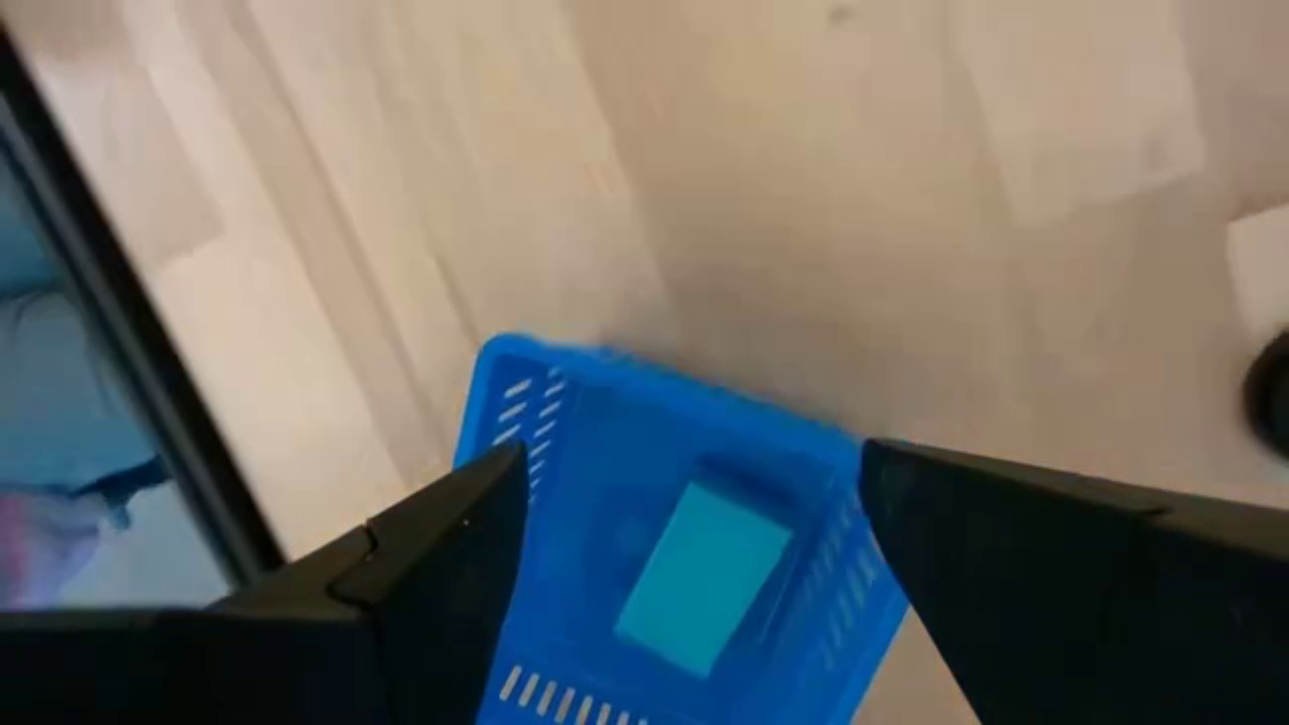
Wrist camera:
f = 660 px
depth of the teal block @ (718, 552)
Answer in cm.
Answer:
19.9 centimeters.
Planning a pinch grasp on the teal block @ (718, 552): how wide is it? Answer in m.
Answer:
0.035 meters.
